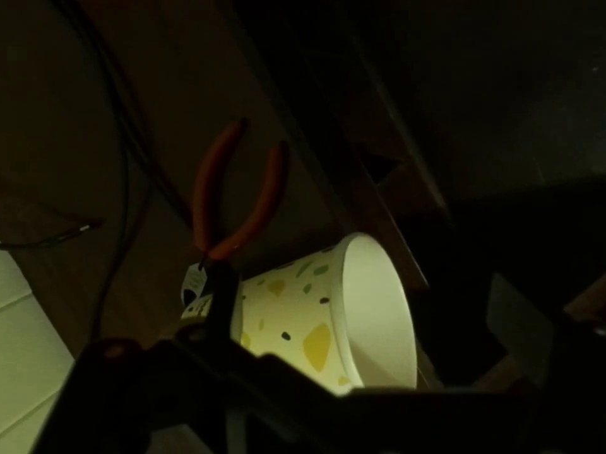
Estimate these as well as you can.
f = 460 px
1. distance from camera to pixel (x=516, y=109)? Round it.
The z-distance from the camera to pixel (x=516, y=109) is 0.45 metres.
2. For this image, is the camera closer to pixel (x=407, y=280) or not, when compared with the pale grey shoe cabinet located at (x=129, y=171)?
I'd need a view that shows the pale grey shoe cabinet, and this one doesn't.
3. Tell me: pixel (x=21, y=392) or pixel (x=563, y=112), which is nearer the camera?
Of pixel (x=21, y=392) and pixel (x=563, y=112), the shallower in depth is pixel (x=21, y=392).
